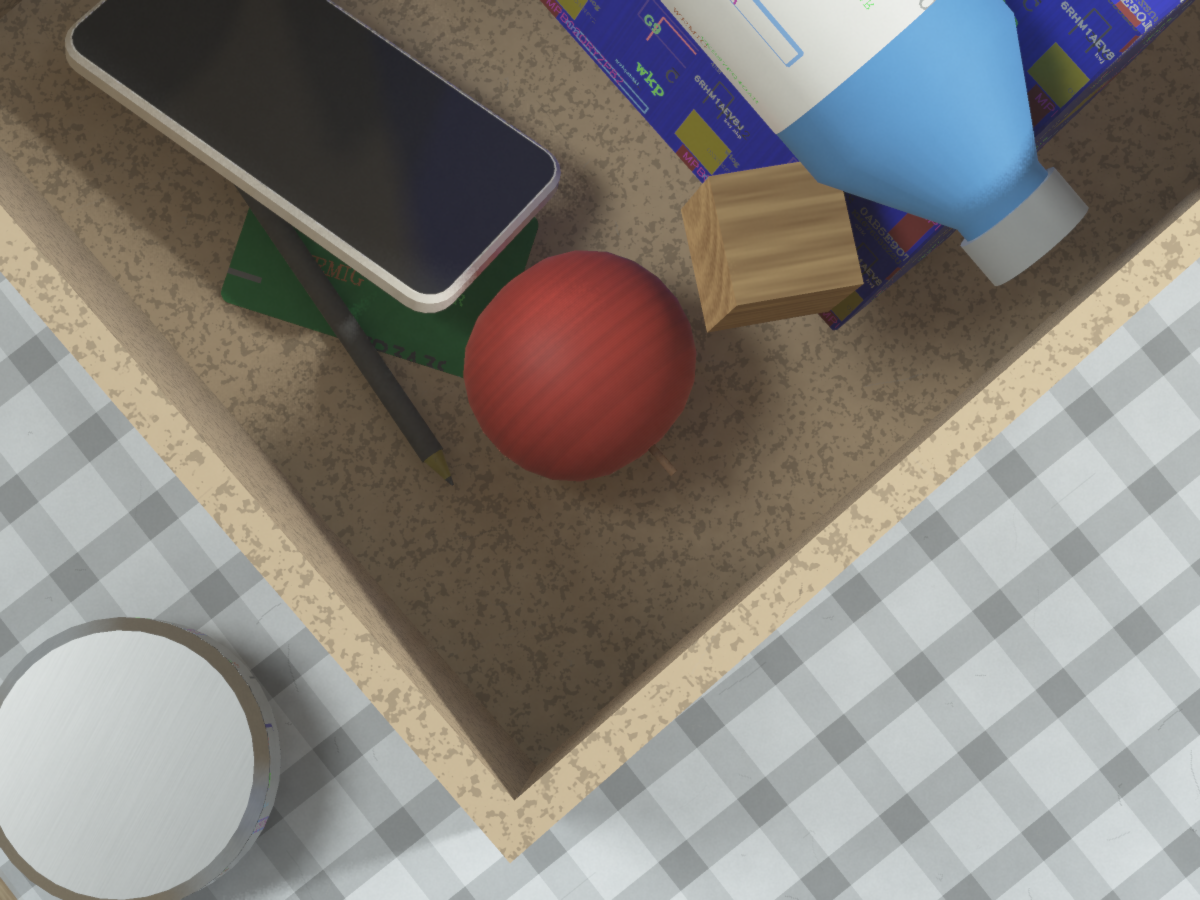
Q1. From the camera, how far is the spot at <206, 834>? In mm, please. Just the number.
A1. 747

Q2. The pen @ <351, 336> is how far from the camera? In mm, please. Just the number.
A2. 784

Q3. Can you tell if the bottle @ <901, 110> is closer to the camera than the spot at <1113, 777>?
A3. Yes.

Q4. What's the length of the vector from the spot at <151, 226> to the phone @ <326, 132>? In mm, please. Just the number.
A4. 69

